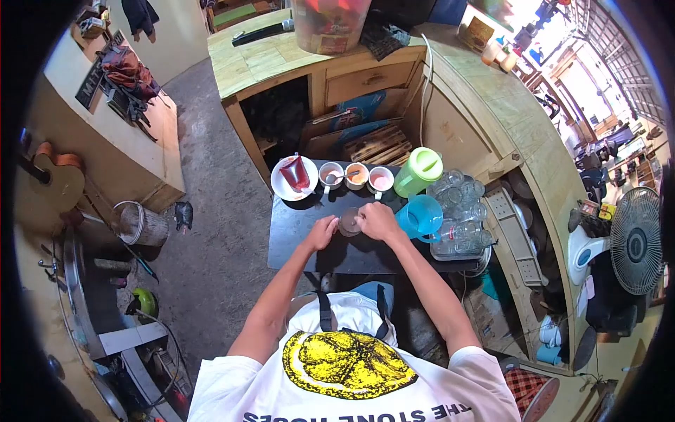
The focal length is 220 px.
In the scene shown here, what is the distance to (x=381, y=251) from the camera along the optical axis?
27.77 inches

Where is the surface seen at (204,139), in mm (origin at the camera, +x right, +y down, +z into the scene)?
(-1221, -624, 1494)

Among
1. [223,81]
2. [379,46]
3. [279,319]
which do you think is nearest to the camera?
[279,319]

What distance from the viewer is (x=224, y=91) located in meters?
0.48

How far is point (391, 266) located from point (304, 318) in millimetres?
376

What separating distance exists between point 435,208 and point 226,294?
4.364 ft

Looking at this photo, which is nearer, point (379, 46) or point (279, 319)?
point (279, 319)

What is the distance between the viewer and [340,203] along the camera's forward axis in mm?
741

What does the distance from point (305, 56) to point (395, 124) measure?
0.57 meters

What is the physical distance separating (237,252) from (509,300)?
2.01m

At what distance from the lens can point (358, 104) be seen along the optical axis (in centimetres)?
84.6

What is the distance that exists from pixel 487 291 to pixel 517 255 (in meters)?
0.64

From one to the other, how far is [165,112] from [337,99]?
5.269ft

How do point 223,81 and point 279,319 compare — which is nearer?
point 279,319

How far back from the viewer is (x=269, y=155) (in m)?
0.84

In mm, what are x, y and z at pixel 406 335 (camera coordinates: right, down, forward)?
(448, 914, 1380)

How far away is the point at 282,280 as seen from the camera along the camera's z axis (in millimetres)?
425

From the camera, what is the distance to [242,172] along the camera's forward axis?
4.729 ft

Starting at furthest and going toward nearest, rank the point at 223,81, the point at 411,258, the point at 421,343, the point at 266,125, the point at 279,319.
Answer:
the point at 421,343 → the point at 266,125 → the point at 223,81 → the point at 411,258 → the point at 279,319

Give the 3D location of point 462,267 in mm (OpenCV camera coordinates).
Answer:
(455, 217, 744)

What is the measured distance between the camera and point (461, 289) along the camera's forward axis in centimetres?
125.1

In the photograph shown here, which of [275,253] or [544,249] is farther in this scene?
[544,249]

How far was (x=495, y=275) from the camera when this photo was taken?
1.24 m
